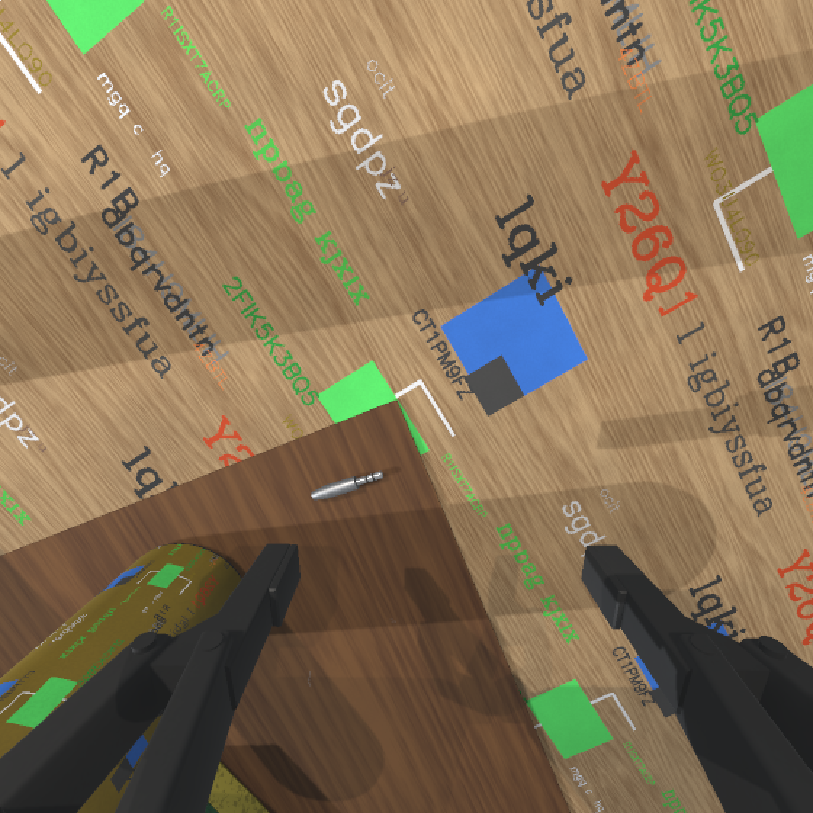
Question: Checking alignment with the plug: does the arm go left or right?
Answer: Left

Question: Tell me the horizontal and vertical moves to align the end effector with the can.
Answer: Left by 12.6 centimeters, down by 3.8 centimeters

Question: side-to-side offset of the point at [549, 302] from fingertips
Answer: Right by 5.3 centimeters

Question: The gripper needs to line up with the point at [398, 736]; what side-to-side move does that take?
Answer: Left by 1.7 centimeters

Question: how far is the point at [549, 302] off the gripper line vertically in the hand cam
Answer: Up by 8.2 centimeters

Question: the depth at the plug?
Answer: 18.1 centimeters

